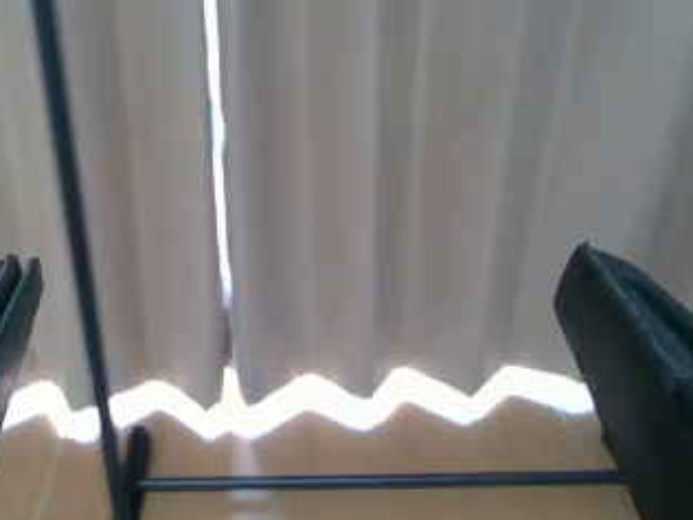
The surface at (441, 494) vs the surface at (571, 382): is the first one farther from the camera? no
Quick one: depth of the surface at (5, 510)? About 96.7cm.
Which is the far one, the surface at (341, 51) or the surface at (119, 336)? the surface at (119, 336)
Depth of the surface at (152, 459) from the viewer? 107.7cm from the camera.
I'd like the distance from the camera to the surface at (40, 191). 97.4cm, roughly.
